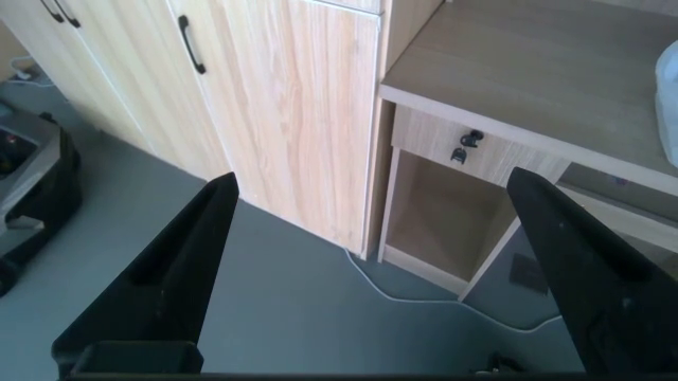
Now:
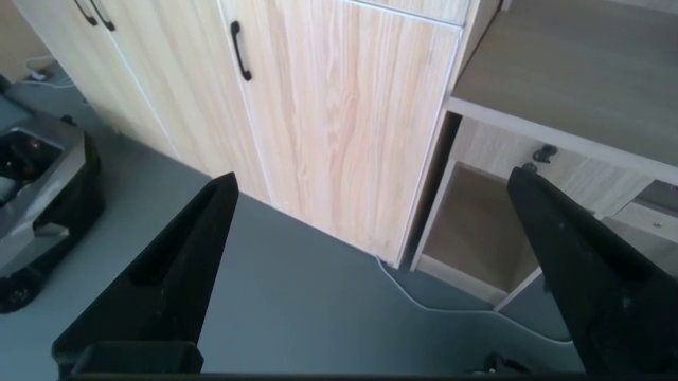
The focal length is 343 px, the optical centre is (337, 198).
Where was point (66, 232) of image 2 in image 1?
[41, 225]
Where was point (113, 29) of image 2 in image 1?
[79, 26]
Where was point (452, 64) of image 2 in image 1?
[377, 52]
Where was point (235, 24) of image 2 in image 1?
[183, 18]
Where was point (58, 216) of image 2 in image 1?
[32, 209]
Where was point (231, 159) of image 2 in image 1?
[201, 153]
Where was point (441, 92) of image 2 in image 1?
[372, 80]
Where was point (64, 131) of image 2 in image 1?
[40, 127]
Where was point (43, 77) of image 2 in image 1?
[29, 77]
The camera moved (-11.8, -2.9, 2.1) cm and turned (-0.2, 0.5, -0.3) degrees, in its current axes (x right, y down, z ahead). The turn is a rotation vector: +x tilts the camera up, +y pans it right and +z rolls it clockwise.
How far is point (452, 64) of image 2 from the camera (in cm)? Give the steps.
In image 1: (377, 52)
Lens distortion: small
Corrected for the turn = (377, 52) rotated by (0.2, -0.5, 0.3) degrees = (375, 51)
Disparity in x = 375 − 452 = -77 px
Pixels from centre = 375 − 337 = 38 px
Depth = (focal length × move right − pixels from centre × move ahead) / disparity = (343 × (-11.8) − 38 × 2.1) / (-77) = (-4047.4 − 79.8) / (-77) = -4127.2 / (-77) = 53.6 cm
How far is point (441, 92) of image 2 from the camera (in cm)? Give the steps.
In image 1: (372, 80)
Lens distortion: small
Corrected for the turn = (372, 80) rotated by (0.2, -0.5, 0.3) degrees = (370, 79)
Disparity in x = 370 − 441 = -71 px
Pixels from centre = 370 − 337 = 33 px
Depth = (focal length × move right − pixels from centre × move ahead) / disparity = (343 × (-11.8) − 33 × 2.1) / (-71) = (-4047.4 − 69.3) / (-71) = -4116.7 / (-71) = 58.0 cm
